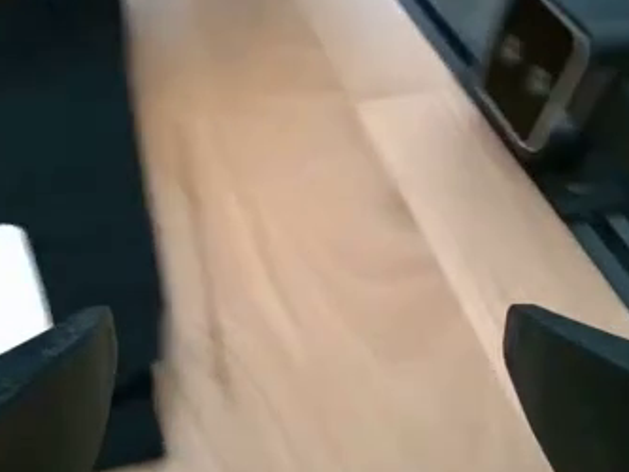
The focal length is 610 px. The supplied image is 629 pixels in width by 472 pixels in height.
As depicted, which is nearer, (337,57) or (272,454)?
(272,454)

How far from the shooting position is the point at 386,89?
265 mm

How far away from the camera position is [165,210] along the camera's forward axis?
0.212m

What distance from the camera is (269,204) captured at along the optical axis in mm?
216

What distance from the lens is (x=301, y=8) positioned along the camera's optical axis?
1.011 feet

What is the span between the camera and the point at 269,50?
28.2cm

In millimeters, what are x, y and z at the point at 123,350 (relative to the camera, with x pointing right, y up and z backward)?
(-55, -33, -171)

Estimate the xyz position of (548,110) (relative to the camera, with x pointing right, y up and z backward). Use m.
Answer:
(0.075, 0.041, -0.205)

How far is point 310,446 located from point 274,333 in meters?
0.036

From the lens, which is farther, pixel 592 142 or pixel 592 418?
pixel 592 142

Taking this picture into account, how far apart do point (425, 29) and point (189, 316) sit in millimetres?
191

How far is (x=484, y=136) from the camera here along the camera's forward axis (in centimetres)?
24.5

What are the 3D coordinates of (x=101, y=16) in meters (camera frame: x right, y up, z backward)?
(-0.105, 0.108, -0.291)

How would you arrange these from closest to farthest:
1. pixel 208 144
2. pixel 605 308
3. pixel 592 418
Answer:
pixel 592 418, pixel 605 308, pixel 208 144

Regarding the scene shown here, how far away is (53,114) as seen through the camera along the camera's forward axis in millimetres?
241

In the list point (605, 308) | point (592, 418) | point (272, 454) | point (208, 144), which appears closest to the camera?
point (592, 418)

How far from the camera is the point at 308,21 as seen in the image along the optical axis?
0.984ft

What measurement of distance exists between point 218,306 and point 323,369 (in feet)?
0.124

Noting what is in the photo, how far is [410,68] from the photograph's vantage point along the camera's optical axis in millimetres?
275

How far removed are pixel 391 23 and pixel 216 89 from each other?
3.85 inches

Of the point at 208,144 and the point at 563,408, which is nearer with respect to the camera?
the point at 563,408

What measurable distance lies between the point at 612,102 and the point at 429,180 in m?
0.062

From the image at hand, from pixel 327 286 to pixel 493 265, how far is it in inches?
2.16
